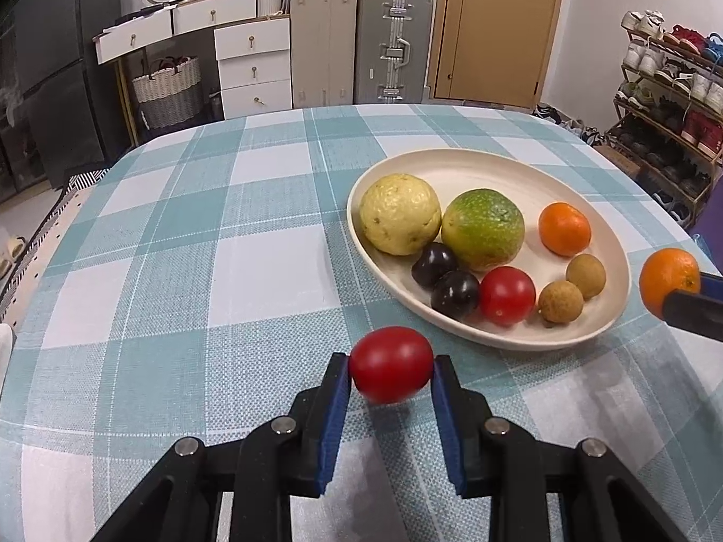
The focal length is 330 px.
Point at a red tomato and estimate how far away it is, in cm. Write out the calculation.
Position in the image: (391, 364)
Edges: (354, 381), (430, 346)
Size in pixels = √((430 - 354)² + (381 - 346)²) = 84 px
True size ≈ 3.0 cm
Distance = focal length · true size / size in pixels = 330 · 3.0 / 84 = 11.8 cm
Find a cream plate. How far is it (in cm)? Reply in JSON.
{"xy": [453, 170], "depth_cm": 26.6}
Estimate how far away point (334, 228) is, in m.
0.22
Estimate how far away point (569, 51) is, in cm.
160.7
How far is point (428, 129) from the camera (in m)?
0.37
